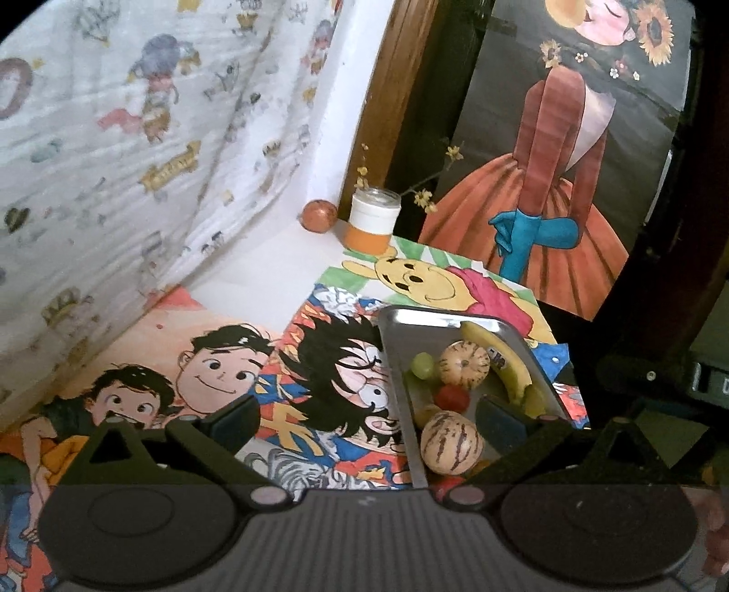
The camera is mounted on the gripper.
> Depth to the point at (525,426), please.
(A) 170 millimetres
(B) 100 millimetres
(B) 100 millimetres
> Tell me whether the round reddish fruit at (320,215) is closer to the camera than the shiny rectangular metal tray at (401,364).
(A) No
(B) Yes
(A) No
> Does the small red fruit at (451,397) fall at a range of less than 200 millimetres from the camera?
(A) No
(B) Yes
(A) No
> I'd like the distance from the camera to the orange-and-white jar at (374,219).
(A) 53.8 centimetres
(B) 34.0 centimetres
(A) 53.8 centimetres
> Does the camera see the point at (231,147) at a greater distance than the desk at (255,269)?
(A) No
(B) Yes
(A) No
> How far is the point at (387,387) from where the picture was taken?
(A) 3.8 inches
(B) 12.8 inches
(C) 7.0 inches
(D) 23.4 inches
(B) 12.8 inches
